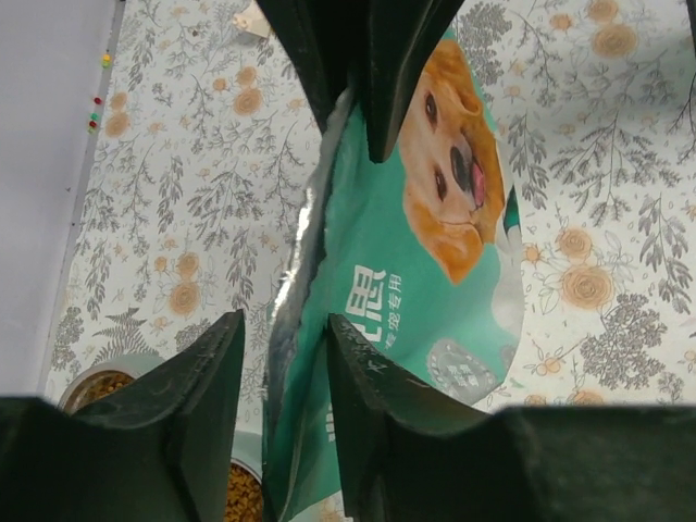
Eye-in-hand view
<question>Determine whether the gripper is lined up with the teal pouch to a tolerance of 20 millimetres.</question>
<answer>no</answer>
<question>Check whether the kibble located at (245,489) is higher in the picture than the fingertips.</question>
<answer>no</answer>
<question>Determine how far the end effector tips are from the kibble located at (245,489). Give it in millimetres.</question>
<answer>343 millimetres</answer>
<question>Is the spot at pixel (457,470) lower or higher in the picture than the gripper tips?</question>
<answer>lower</answer>
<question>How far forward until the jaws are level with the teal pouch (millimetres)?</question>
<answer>41 millimetres</answer>
